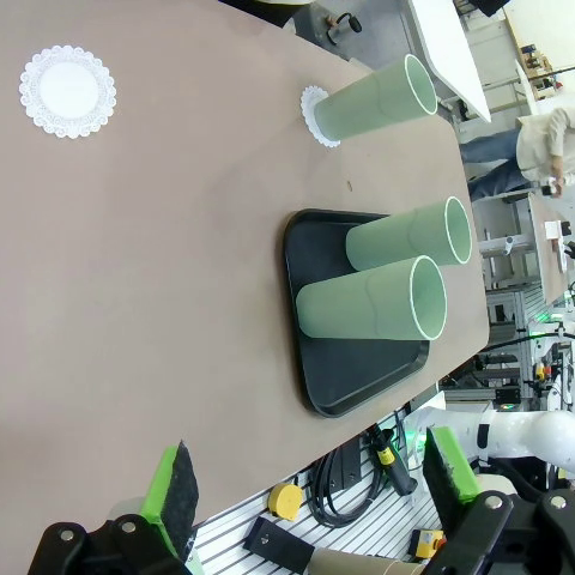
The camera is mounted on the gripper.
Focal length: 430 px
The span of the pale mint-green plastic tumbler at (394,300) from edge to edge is 7.1 centimeters.
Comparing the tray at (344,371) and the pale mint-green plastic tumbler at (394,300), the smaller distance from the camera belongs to the pale mint-green plastic tumbler.
